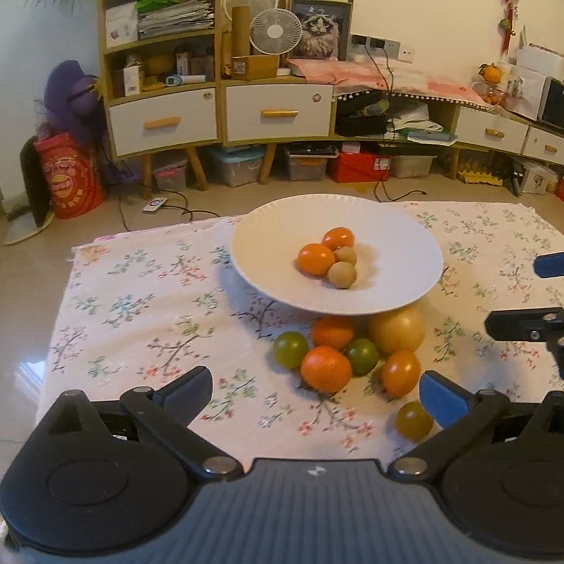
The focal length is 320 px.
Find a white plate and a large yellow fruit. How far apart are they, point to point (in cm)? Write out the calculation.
White plate: pixel (399, 257), depth ≈ 33.3 cm
Large yellow fruit: pixel (399, 329), depth ≈ 25.4 cm
Difference in the image plane ≈ 7.2 cm
Depth difference = 33.3 − 25.4 = 7.9 cm
Straight-line distance = √(difference in the image plane² + depth difference²) = √(7.2² + 7.9²) = 10.7 cm
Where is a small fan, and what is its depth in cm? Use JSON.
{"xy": [276, 30], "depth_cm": 82.0}
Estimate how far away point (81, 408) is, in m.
0.071
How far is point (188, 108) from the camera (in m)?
0.843
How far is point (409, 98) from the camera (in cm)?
105.6
